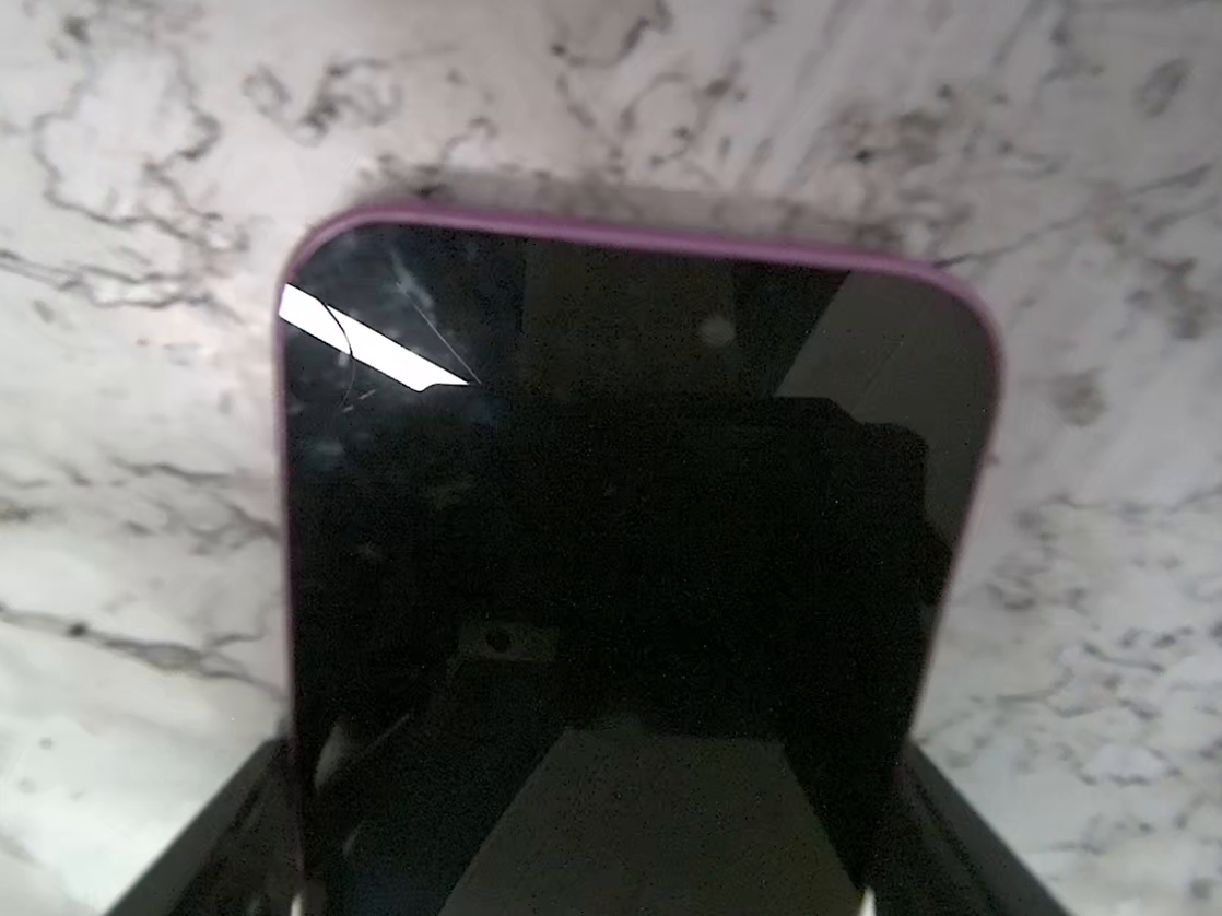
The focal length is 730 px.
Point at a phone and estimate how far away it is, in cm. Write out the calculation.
Location: (637, 447)
Endpoints: (291, 626), (933, 626)
Apparent span = 933 − 291 = 642 px
Physical span ≈ 7.2 cm
Distance = focal length × physical span / apparent span = 730 × 7.2 / 642 = 8.2 cm
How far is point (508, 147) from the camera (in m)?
0.074
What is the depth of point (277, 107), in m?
0.073
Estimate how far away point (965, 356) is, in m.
0.076
